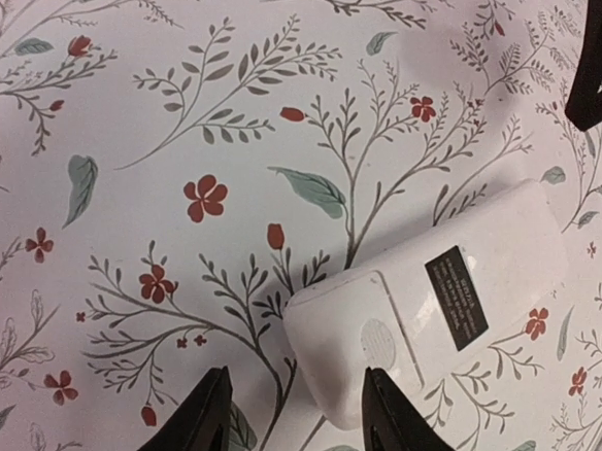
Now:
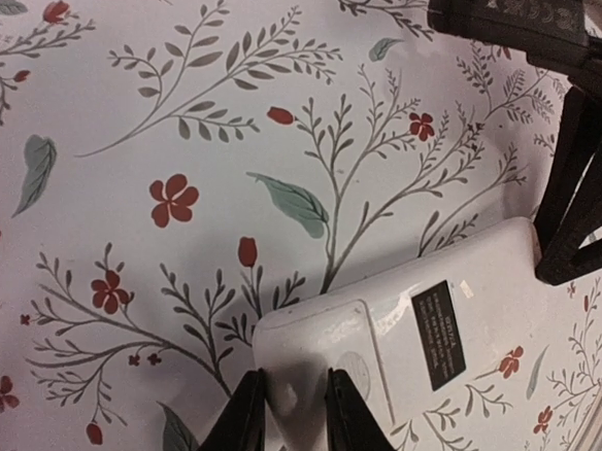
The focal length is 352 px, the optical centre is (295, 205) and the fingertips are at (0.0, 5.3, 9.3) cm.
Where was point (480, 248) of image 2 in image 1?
[490, 213]
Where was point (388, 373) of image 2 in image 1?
[410, 336]
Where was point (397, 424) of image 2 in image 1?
[428, 386]
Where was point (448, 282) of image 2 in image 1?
[460, 247]
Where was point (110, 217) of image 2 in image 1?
[151, 218]
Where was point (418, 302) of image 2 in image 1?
[431, 267]
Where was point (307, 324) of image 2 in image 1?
[330, 297]
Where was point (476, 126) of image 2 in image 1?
[476, 102]
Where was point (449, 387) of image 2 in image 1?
[475, 348]
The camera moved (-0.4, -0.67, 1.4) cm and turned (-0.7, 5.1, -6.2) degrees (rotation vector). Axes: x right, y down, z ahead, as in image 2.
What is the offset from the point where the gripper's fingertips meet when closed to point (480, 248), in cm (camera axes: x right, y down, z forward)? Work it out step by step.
Same point in image 1: (490, 213)
Lens distortion: noticeable, but triangulation still works here
Corrected for the turn = (490, 213) rotated by (0.7, -5.1, 6.2) degrees = (449, 227)
Disparity in x = 449 - 480 = -31 px
Pixels from centre = 449 - 295 = 154 px
Depth = (focal length * move right - pixels from centre * move ahead) / disparity = (352 * (-0.4) - 154 * 1.4) / (-31) = (-140.8 - 215.6) / (-31) = -356.4 / (-31) = 11.5 cm
Right of the camera ≈ 6.7 cm
Down from the camera ≈ 1.6 cm
From the fingertips = (right, down, depth) - fingertips = (6.7, 1.6, 11.5) - (0.0, 5.3, 9.3) = (6.7, -3.7, 2.2) cm
Between the fingers? no
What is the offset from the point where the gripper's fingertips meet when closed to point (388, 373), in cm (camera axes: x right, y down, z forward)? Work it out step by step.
Same point in image 1: (410, 336)
Lens distortion: too large to triangulate
Depth by eye ≈ 10.0 cm
Right of the camera ≈ 2.9 cm
Down from the camera ≈ 5.3 cm
From the fingertips = (right, down, depth) - fingertips = (2.9, 5.3, 10.0) - (0.0, 5.3, 9.3) = (2.9, 0.0, 0.7) cm
Between the fingers? maybe
